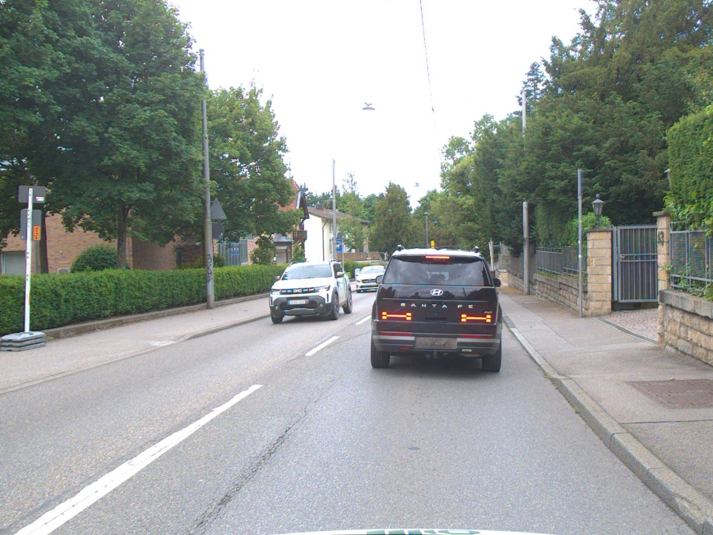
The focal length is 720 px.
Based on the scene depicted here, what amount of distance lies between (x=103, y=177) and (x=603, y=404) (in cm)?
1922

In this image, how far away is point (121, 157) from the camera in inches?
846

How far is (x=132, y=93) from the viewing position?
22.6 meters

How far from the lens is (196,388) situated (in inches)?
354

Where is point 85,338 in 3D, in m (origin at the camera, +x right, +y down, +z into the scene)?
(-6.29, 1.56, 17.00)

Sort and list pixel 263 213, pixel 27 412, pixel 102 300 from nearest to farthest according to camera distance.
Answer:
1. pixel 27 412
2. pixel 102 300
3. pixel 263 213

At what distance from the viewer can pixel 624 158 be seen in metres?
19.8

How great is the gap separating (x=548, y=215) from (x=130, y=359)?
16.8 meters

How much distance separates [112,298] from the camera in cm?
1978

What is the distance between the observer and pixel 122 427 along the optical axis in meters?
6.98

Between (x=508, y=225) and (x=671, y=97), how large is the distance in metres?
14.0

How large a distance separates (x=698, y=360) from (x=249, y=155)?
28455mm

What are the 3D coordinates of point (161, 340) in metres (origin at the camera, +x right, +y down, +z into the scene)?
(-4.30, 1.53, 16.08)

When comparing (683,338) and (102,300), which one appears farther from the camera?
(102,300)

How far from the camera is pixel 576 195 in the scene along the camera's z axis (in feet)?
66.3

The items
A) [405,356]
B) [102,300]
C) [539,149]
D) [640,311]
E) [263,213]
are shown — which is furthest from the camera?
[263,213]

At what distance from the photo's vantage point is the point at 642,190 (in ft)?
65.2

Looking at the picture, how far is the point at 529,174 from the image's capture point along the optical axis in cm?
2096

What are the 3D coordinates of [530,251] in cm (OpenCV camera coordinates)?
(747, -65, 3068)

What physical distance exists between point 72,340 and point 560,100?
1608 centimetres

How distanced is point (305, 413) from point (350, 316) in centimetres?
1296

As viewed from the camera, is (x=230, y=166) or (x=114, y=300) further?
(x=230, y=166)

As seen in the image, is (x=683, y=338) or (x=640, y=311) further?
(x=640, y=311)
